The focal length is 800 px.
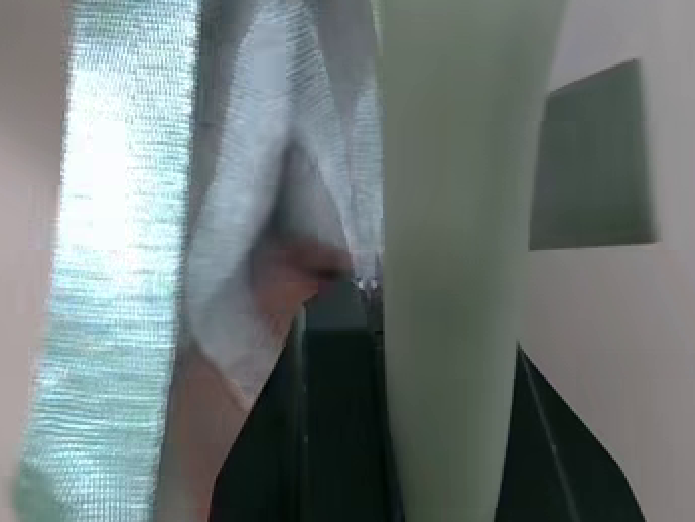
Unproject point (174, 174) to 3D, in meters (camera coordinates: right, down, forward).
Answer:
(-0.022, -0.011, 0.099)

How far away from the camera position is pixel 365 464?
63mm

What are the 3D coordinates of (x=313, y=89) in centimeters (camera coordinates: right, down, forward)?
(-0.5, -2.5, 11.3)

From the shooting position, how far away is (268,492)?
0.209 ft

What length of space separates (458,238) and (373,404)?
1.7cm

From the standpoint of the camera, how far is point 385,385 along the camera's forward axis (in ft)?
0.222

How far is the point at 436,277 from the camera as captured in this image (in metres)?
0.061

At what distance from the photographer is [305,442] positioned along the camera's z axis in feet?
0.210

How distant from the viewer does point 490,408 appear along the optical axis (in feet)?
0.212

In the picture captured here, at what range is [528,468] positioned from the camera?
64 mm

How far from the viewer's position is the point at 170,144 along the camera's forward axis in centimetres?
9.9

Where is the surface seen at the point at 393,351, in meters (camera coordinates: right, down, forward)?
(0.004, 0.007, 0.066)

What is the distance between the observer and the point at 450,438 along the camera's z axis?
64 mm
